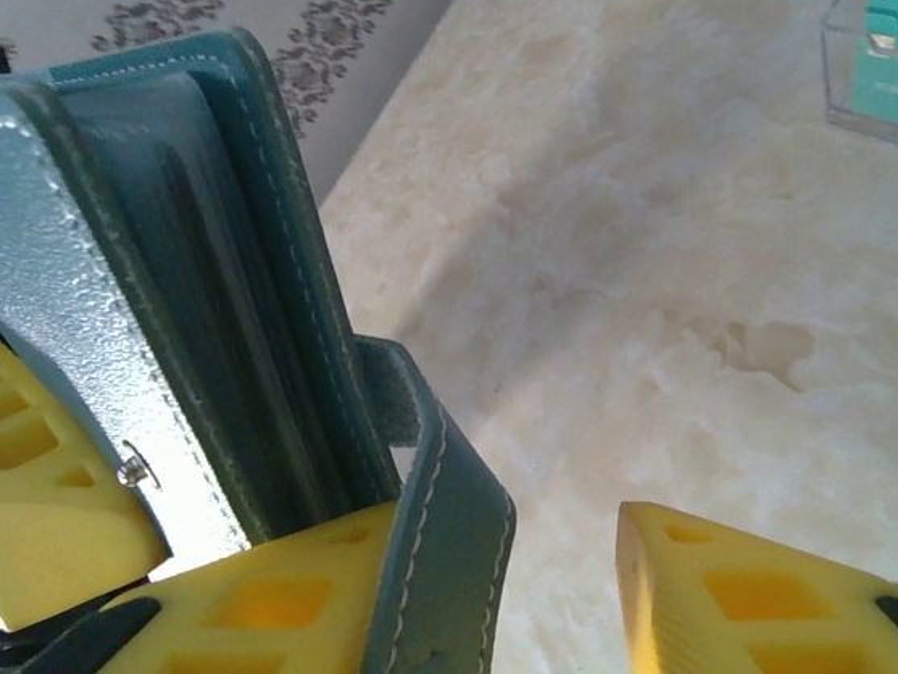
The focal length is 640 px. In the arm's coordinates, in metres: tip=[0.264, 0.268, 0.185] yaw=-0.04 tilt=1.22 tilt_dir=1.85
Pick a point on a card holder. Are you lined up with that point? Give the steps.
Card holder: at (212, 273)
Where the gripper would land if it went straight down: (520, 533)
Error right in the picture ≈ 0.003 m
Error up in the picture ≈ 0.013 m
Picture right, in the arm's axes = (cos(yaw), sin(yaw)) = (cos(-0.04), sin(-0.04)) = (0.999, -0.040)
Picture up, in the arm's axes = (-sin(yaw), cos(yaw)) = (0.040, 0.999)
Move = error right × picture right + error up × picture up = 0.003 × (0.999, -0.040) + 0.013 × (0.040, 0.999) = (0.004, 0.013) m
New position = tip + move = (0.264, 0.268) + (0.004, 0.013) = (0.268, 0.281) m
Length of the move = √(0.004² + 0.013²) = 0.014 m
Lined up (within 0.02 m)? 0.014 < 0.02, so yes
